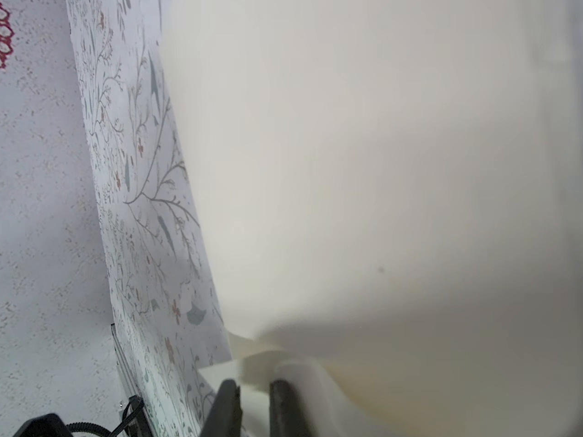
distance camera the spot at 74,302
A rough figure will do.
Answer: Maybe 518 millimeters.
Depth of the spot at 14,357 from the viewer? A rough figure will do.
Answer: Close to 468 millimeters.
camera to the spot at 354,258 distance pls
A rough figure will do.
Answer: 66 millimeters from the camera.
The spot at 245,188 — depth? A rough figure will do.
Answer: 95 millimeters from the camera.
